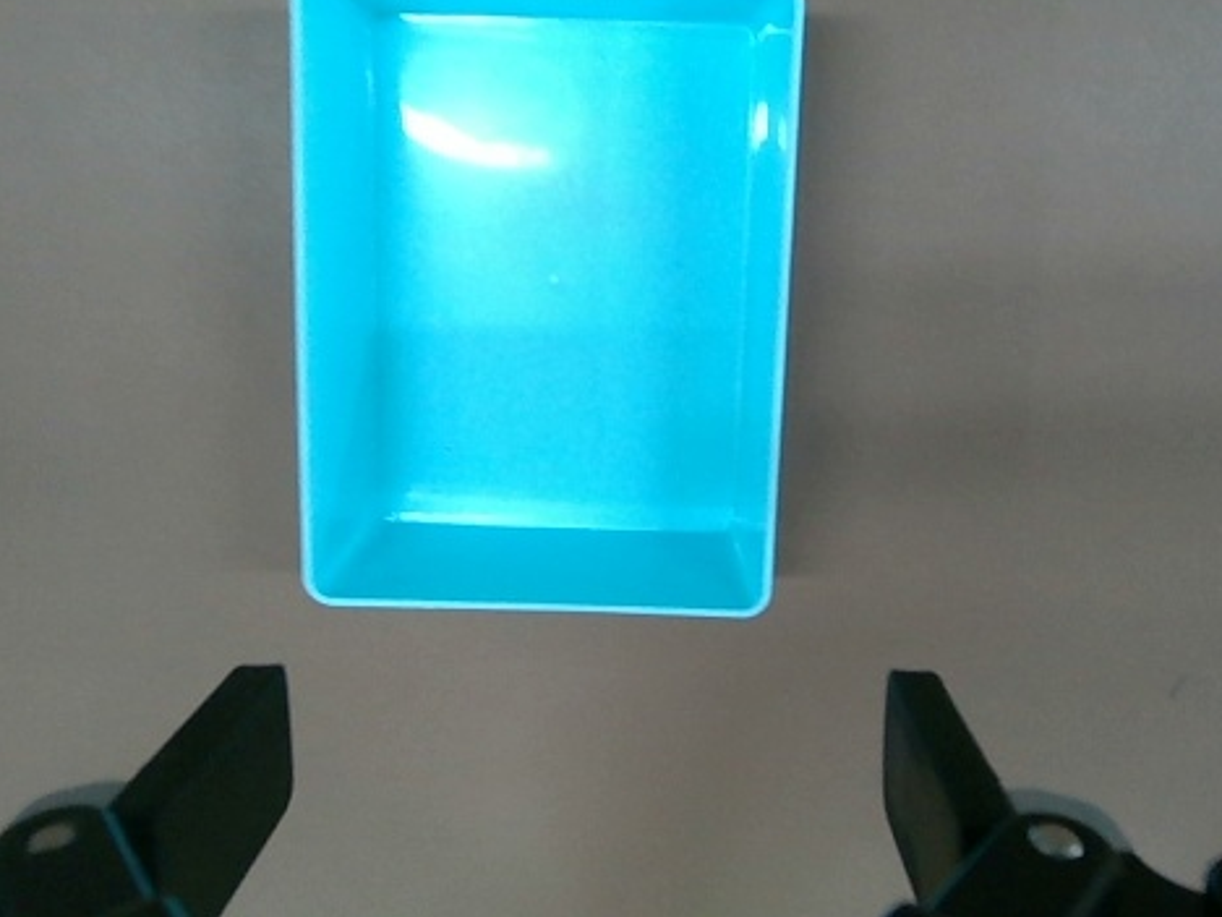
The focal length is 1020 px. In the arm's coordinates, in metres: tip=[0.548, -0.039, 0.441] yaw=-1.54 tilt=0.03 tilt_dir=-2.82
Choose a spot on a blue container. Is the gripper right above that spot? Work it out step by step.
Blue container: pixel (330, 283)
Where the gripper would land: (626, 360)
Offset right in the picture ≈ -0.154 m
Offset up in the picture ≈ 0.053 m
Picture right, in the arm's axes = (cos(yaw), sin(yaw)) = (cos(-1.54), sin(-1.54)) = (0.031, -1.000)
Picture up, in the arm's axes = (-sin(yaw), cos(yaw)) = (1.000, 0.031)
Move = offset right · picture right + offset up · picture up = -0.154 · (0.031, -1.000) + 0.053 · (1.000, 0.031) = (0.048, 0.156) m
Goal = tip + move = (0.548, -0.039) + (0.048, 0.156) = (0.596, 0.117) m
Length of the move = √(0.048² + 0.156²) = 0.163 m
Lined up (within 0.02 m)? 0.163 ≥ 0.02, so no
